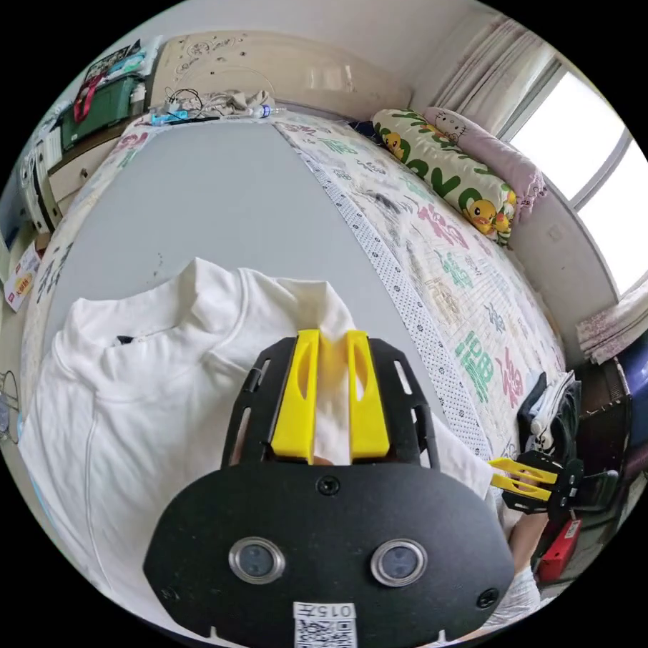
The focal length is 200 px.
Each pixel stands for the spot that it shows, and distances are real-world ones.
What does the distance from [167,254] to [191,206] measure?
0.493 feet

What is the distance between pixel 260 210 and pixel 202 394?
0.378m

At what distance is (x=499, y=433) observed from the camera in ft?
1.060

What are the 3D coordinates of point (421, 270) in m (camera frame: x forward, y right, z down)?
(0.475, 0.253, -0.141)

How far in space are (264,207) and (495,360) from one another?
70.8 centimetres

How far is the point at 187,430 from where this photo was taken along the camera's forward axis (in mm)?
176

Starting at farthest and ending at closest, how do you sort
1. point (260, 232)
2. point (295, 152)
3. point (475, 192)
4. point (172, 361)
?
point (475, 192)
point (295, 152)
point (260, 232)
point (172, 361)

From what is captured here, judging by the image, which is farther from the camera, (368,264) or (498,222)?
(498,222)

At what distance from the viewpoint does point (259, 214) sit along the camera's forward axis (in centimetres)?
38.2

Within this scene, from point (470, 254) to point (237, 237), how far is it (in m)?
0.878

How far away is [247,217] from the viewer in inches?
14.45

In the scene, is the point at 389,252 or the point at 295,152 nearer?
the point at 389,252

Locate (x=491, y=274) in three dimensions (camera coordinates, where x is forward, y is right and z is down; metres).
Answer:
(0.704, 0.758, -0.231)

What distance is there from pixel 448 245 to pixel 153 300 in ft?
2.787

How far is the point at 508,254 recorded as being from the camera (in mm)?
1154

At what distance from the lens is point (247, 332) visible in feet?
0.827

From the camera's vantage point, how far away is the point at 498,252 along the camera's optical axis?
1.015 m

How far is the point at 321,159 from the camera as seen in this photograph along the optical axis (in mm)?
654

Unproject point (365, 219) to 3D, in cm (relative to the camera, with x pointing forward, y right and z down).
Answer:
(49.6, 10.9, -28.2)

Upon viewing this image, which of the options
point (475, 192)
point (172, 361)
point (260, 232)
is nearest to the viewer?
point (172, 361)

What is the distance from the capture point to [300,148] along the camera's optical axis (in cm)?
66.1

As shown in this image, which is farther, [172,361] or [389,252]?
[389,252]

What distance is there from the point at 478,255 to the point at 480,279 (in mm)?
219
